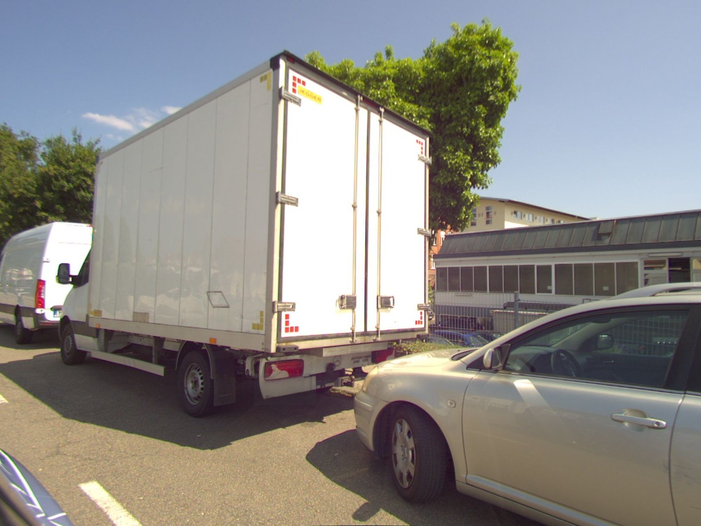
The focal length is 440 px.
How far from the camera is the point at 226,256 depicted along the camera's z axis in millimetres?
4084

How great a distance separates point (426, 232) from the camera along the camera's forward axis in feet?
17.1

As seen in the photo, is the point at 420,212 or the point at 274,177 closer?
the point at 274,177

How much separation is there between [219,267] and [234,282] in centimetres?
28

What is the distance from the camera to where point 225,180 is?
13.6 feet

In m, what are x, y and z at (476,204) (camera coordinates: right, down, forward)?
(2.38, -1.09, 8.21)

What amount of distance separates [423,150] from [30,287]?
28.8ft

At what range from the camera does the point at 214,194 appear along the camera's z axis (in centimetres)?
430

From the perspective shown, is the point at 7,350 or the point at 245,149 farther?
the point at 7,350

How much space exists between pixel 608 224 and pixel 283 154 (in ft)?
92.8

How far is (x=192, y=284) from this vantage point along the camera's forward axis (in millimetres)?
4483

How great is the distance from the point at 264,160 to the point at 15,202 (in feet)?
85.6

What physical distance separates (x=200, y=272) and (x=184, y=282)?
0.33m

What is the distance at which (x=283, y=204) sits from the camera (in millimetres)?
3665

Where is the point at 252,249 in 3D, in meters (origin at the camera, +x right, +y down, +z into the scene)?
(-0.86, -0.11, 3.84)

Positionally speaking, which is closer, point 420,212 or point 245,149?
point 245,149

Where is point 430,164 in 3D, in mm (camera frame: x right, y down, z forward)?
(988, -1194, 5390)

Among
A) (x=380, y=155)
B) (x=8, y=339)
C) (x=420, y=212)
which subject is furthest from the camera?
(x=8, y=339)

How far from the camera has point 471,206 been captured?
800 cm

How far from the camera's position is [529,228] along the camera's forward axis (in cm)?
3082

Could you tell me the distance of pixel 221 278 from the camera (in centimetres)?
412

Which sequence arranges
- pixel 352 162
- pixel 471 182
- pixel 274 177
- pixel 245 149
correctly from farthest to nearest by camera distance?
1. pixel 471 182
2. pixel 352 162
3. pixel 245 149
4. pixel 274 177

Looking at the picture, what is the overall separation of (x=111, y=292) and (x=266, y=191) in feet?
11.2
